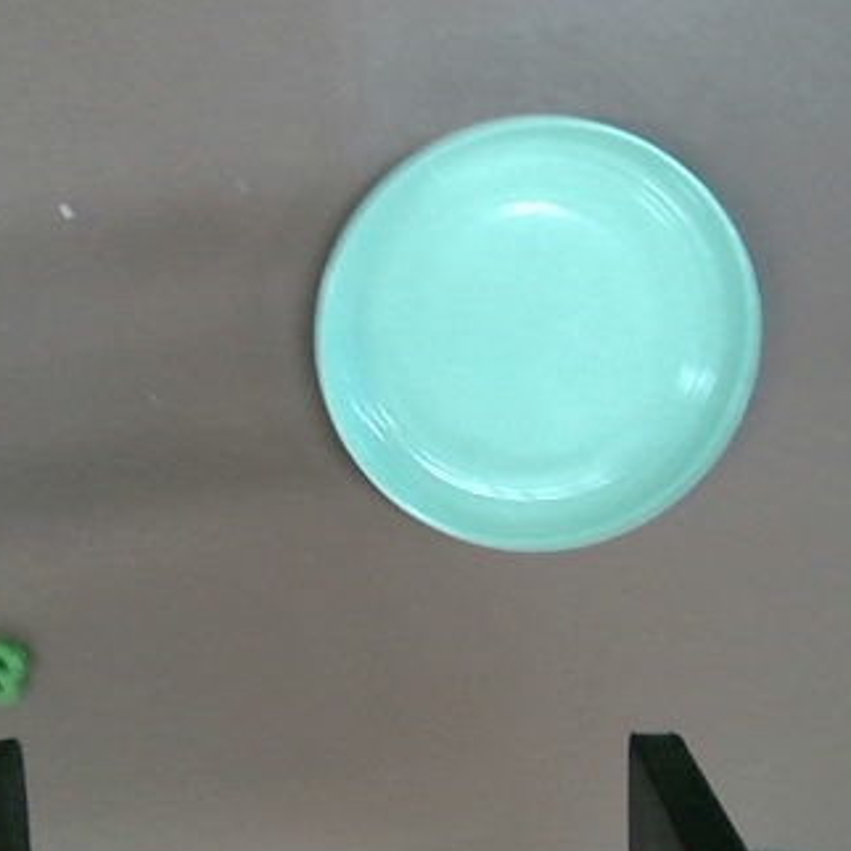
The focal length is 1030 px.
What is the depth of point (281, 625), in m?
0.519
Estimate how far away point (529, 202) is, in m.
0.463
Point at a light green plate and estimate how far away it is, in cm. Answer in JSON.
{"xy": [537, 297], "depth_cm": 47.4}
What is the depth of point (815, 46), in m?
0.450
